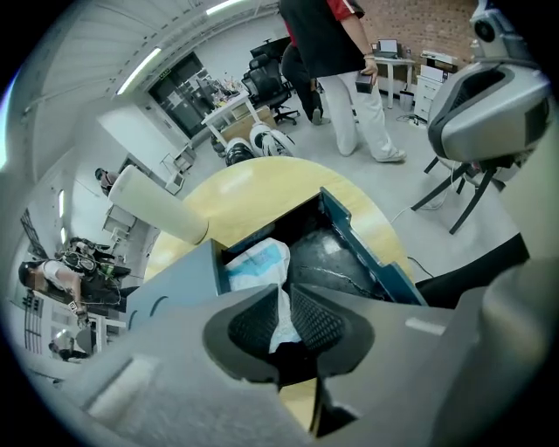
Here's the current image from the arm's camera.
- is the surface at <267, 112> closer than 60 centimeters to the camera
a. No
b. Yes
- a. No
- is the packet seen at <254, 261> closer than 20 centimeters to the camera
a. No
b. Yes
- b. Yes
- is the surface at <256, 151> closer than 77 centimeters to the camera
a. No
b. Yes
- a. No
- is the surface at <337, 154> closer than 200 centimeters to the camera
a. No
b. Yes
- b. Yes
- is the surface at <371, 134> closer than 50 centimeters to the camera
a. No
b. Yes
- a. No
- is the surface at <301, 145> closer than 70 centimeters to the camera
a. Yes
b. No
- b. No
